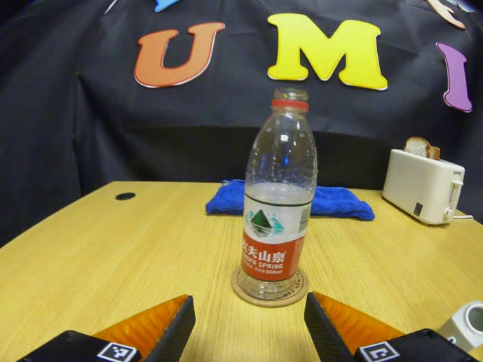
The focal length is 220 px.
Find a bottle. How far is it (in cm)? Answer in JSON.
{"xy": [282, 166], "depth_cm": 16.3}
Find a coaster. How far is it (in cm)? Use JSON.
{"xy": [301, 282], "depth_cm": 23.5}
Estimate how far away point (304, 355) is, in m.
0.147
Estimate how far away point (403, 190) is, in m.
0.439
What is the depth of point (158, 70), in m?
0.500
